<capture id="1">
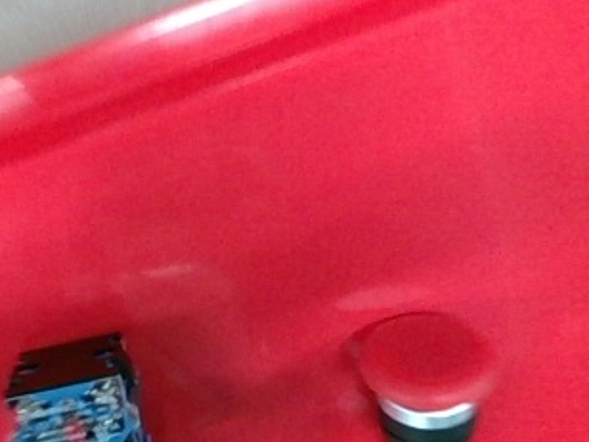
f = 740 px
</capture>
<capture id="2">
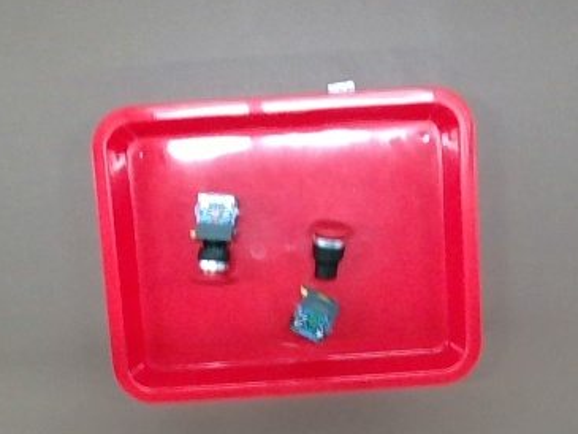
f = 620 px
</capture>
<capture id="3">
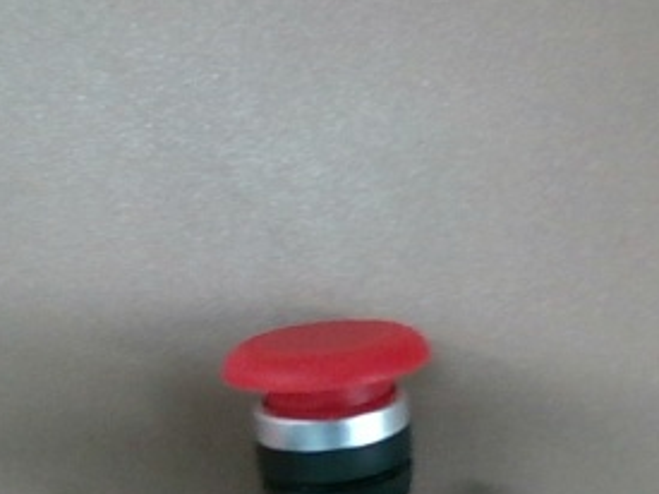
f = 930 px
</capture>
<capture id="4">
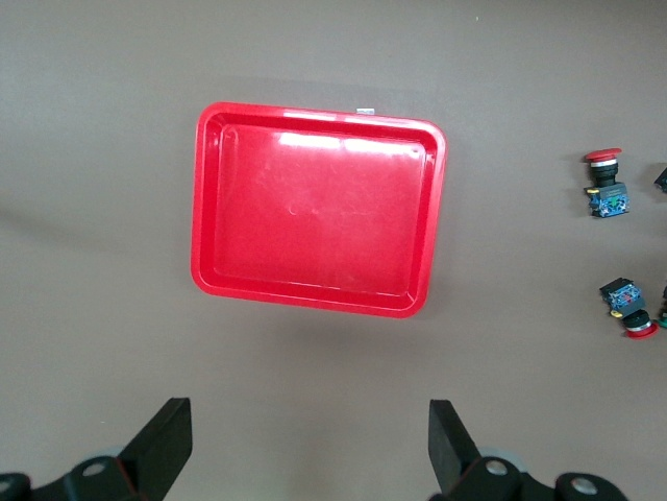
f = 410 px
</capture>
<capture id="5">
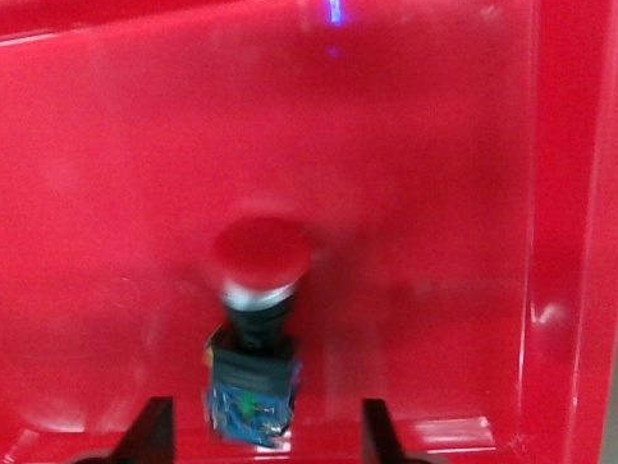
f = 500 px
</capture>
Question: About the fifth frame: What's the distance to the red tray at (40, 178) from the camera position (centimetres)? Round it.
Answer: Approx. 20 cm.

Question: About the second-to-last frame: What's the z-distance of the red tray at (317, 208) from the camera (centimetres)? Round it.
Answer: Approx. 57 cm.

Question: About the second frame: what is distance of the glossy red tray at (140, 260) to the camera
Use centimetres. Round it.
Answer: Approx. 57 cm.

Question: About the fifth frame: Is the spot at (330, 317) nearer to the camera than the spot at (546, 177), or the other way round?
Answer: The spot at (546, 177).

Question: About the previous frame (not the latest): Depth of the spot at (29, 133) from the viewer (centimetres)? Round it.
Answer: Approx. 59 cm.

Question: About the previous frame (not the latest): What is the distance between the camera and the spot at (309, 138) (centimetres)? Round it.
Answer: Approx. 55 cm.

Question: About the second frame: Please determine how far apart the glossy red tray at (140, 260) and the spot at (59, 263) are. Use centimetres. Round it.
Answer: Approx. 8 cm.

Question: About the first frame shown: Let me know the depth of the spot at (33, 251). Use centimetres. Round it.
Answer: Approx. 21 cm.

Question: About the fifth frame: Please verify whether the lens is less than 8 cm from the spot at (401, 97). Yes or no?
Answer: No.

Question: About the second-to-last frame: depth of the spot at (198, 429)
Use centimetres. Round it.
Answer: Approx. 65 cm.

